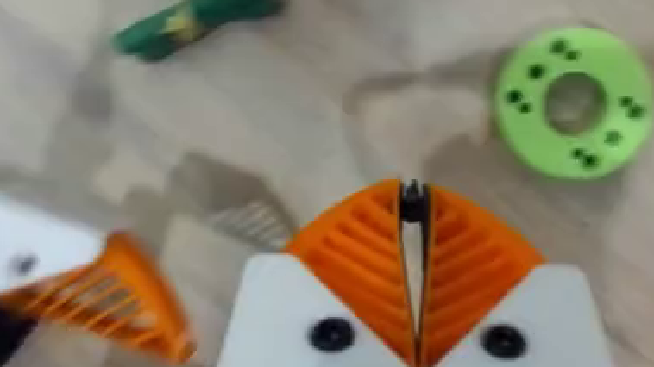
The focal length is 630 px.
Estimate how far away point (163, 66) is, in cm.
39.8
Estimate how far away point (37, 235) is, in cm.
23.6
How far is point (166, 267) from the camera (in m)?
0.42
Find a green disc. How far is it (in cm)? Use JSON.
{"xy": [572, 50], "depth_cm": 35.7}
